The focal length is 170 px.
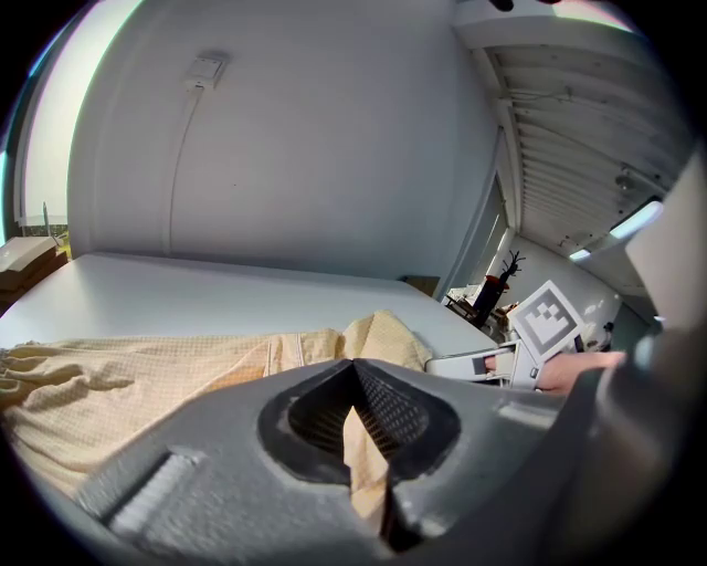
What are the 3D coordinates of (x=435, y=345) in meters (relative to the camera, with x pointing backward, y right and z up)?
(-0.347, 0.190, -0.153)

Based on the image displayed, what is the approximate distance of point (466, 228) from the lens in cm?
134.3

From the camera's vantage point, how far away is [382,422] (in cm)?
7.4

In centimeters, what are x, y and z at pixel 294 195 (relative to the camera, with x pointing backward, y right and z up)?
(-46.9, -18.2, 26.1)

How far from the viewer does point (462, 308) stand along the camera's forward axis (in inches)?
67.63

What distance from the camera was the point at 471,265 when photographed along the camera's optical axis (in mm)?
2513

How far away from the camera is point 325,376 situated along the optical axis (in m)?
0.08

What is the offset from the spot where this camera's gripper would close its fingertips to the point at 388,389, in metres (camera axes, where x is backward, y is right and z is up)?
(0.038, 0.009, 0.000)

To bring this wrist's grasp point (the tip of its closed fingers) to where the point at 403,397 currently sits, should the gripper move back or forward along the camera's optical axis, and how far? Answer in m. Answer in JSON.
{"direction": "back", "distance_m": 0.048}

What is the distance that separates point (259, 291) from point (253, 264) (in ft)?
0.65

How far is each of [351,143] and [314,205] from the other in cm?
25.7

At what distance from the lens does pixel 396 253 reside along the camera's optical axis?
87.7 centimetres

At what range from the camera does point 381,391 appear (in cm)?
7.6

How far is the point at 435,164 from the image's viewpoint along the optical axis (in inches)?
29.22

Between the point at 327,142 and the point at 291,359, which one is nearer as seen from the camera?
the point at 291,359

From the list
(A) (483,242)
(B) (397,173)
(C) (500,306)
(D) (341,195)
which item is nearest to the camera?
(D) (341,195)

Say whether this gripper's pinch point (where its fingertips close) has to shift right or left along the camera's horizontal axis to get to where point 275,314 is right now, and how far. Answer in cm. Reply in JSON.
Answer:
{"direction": "left", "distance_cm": 15.4}

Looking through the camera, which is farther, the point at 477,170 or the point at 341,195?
the point at 477,170

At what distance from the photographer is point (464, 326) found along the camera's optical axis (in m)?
0.48

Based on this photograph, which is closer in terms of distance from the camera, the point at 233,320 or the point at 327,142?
the point at 233,320

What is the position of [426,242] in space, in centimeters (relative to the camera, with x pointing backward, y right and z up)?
(-102.1, 47.9, 23.9)

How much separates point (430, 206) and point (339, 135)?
0.65 metres

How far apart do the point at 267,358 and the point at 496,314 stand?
18.676ft

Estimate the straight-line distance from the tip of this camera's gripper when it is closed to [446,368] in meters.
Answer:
0.14

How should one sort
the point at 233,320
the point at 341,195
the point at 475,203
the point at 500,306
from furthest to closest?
the point at 500,306, the point at 475,203, the point at 341,195, the point at 233,320

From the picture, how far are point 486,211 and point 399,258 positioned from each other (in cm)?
223.7
